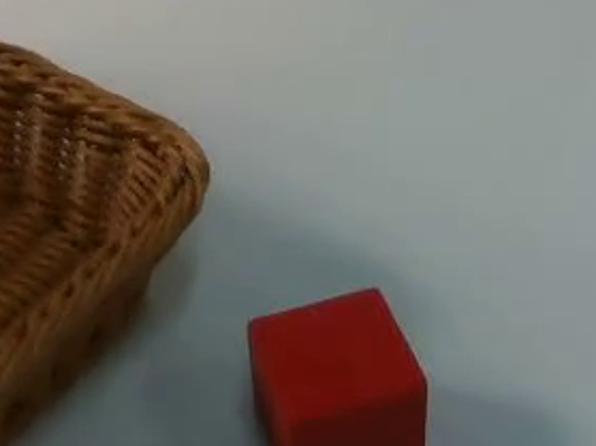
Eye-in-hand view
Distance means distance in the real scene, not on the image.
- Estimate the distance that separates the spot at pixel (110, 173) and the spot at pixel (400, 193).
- 12.8 cm
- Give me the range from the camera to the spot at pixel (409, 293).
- 53.0 cm
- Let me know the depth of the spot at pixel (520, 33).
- 66.0 cm
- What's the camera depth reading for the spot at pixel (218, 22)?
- 67.8 cm
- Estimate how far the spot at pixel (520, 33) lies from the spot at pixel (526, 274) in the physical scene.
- 17.2 cm
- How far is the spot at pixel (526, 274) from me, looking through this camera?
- 53.4 cm
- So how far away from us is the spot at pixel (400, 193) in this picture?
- 57.6 cm
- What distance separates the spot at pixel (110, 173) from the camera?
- 52.8 cm
